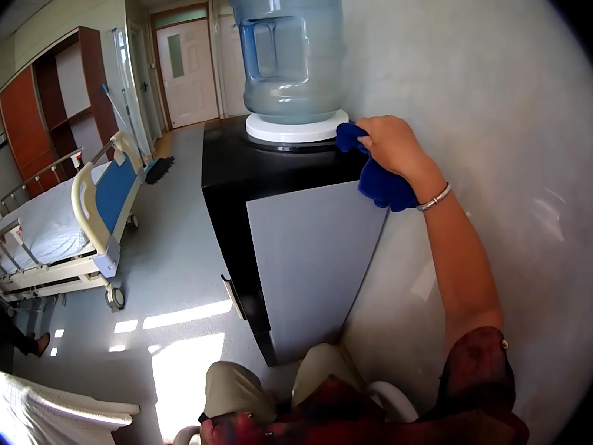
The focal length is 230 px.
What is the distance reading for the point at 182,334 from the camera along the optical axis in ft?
3.290

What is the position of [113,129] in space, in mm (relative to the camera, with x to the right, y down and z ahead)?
(-2184, -1144, 1923)

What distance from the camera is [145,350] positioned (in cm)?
87.1

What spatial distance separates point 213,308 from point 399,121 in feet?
4.132

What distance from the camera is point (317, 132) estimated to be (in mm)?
347

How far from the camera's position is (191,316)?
108.9 cm

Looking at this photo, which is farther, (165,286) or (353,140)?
(165,286)

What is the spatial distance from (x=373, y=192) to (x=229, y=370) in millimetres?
556

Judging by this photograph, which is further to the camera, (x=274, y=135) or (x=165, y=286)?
(x=165, y=286)

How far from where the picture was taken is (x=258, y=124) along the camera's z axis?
0.379m

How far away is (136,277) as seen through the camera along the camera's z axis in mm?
1250

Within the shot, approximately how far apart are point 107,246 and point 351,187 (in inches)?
43.19

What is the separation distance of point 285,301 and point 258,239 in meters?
0.230

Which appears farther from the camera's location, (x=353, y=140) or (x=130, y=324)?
(x=130, y=324)

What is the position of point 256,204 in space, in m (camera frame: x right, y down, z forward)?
(-0.052, -0.023, 0.298)

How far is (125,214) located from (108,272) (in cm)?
37.0

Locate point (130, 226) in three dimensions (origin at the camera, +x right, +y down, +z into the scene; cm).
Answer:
(-146.6, 3.2, 163.1)

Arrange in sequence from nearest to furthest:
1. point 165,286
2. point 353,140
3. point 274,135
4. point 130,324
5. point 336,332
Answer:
point 353,140 → point 274,135 → point 336,332 → point 130,324 → point 165,286

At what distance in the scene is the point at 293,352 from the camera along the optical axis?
823 mm

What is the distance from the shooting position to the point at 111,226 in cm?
88.6

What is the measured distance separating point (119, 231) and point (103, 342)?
2.246ft

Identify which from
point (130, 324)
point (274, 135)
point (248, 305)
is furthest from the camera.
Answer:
point (130, 324)

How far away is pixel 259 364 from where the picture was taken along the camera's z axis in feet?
3.080
